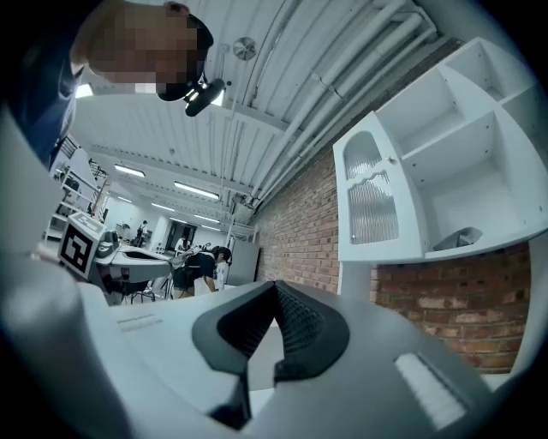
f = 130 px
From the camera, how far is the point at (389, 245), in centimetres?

30.4

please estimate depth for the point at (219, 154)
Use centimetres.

221.7

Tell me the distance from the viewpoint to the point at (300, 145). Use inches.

53.5

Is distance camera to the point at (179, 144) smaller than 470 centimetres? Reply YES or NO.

YES

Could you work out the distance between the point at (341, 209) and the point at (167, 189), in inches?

224.3

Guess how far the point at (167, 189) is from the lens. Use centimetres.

395.9

